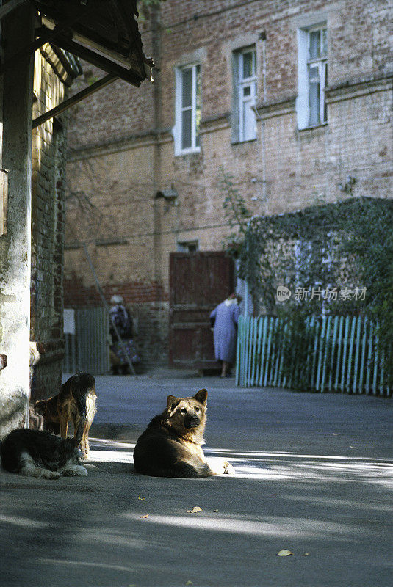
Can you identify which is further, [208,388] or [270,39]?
[270,39]

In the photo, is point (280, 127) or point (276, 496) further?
point (280, 127)

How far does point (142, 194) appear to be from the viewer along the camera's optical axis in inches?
896

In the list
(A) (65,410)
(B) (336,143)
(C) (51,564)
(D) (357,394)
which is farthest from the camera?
(B) (336,143)

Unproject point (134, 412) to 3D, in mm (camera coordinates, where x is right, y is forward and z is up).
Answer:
(-853, 12078, -1651)

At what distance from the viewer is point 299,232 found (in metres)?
16.5

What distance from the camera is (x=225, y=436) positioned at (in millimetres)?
9859

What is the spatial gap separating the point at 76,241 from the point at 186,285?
540cm

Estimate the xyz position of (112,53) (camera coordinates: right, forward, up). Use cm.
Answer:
(-91, 940, 259)

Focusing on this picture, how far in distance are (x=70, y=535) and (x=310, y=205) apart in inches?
588

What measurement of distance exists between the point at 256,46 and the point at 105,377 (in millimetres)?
8531

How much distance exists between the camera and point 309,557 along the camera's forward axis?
15.2 ft

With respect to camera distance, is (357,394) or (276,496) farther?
(357,394)

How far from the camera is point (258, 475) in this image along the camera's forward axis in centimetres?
737

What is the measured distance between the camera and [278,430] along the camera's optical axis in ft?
34.4

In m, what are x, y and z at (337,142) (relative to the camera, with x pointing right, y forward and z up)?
(3.05, 18.91, 3.27)

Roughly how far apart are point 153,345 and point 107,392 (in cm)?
718

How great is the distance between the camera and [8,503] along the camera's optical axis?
5.70 meters

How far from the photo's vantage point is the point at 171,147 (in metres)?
22.4

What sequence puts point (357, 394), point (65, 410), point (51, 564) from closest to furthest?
point (51, 564), point (65, 410), point (357, 394)

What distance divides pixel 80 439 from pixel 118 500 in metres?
2.04

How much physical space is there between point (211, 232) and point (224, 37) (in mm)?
4743

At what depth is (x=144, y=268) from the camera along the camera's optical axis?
22672mm
